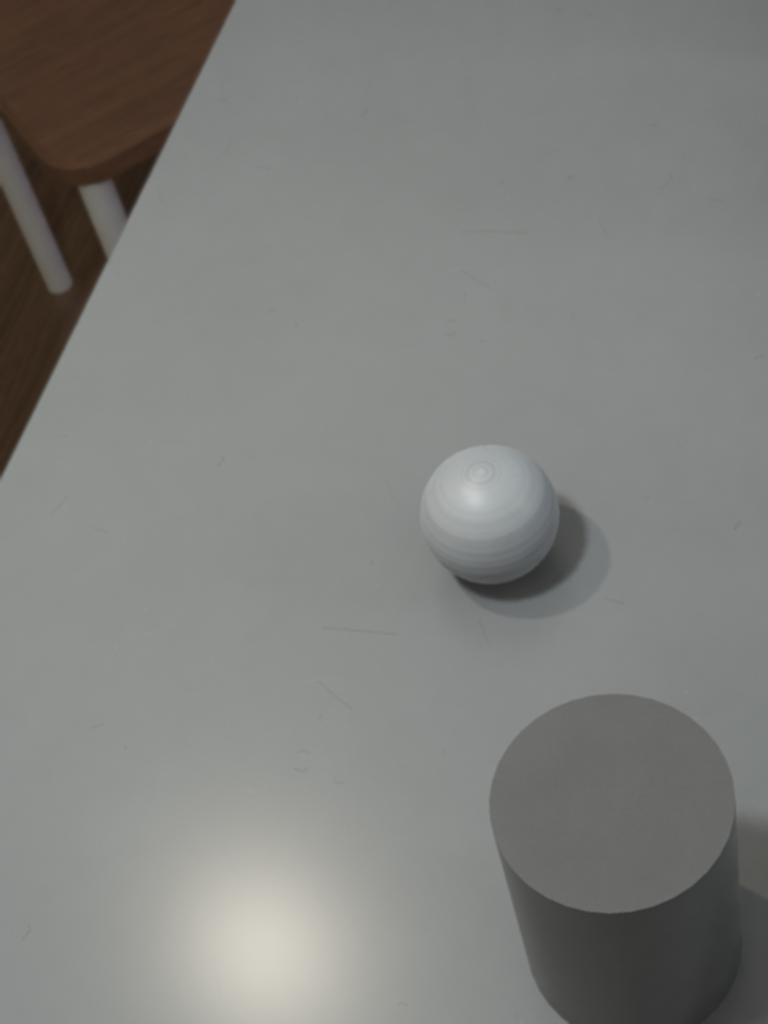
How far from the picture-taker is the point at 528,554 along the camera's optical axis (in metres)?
0.556

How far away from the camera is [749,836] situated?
0.515 metres

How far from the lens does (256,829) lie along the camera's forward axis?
543mm

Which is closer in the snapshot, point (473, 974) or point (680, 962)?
point (680, 962)

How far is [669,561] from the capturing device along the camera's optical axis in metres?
0.574

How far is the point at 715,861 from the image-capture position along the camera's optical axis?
425 millimetres

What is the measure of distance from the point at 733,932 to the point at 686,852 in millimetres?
53

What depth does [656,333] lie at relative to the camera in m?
0.631

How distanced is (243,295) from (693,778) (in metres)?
0.304

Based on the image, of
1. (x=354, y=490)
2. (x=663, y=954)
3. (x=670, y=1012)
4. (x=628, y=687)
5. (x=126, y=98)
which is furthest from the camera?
(x=126, y=98)

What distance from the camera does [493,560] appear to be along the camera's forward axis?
0.554 meters

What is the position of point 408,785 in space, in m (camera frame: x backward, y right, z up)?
(-0.543, 0.007, -0.080)

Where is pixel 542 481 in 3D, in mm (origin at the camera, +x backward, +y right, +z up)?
(-559, 48, 9)

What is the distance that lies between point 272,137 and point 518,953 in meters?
0.356

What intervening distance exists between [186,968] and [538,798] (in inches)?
5.32

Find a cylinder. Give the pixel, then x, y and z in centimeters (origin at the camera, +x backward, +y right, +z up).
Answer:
(621, 860), at (-42.9, 5.5, -8.1)

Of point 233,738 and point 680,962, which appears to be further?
point 233,738

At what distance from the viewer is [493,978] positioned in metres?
0.503
